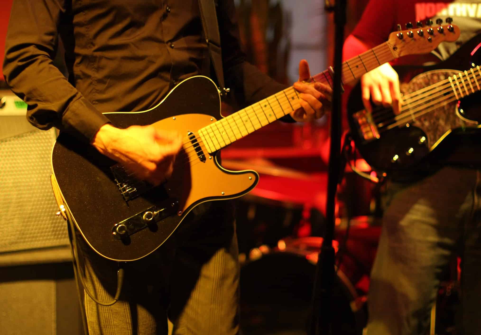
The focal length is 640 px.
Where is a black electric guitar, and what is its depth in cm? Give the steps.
Position in the image: (196, 166)
Opposite edges: (72, 215), (450, 24)
Span in the image = sqrt((450 - 72)^2 + (215 - 24)^2) = 424 px
Actual span ≈ 92.5 cm
Distance from the camera = focal length * actual span / span in the image = 640 * 92.5 / 424 = 139.6 cm
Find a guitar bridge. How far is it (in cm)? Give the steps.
Position in the image: (129, 183)
Opposite edges: (110, 168), (142, 194)
Span in the image = sqrt((142 - 110)^2 + (194 - 168)^2) = 41 px
Actual span ≈ 8.8 cm
Distance from the camera = focal length * actual span / span in the image = 640 * 8.8 / 41 = 137.4 cm
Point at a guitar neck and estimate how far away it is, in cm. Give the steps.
Position in the image: (285, 101)
Opposite edges: (204, 141), (390, 49)
Span in the image = sqrt((390 - 204)^2 + (141 - 49)^2) = 208 px
Actual span ≈ 48.7 cm
Distance from the camera = focal length * actual span / span in the image = 640 * 48.7 / 208 = 149.8 cm
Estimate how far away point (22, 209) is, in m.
1.623
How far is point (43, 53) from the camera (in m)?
1.307
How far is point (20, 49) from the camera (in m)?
1.300
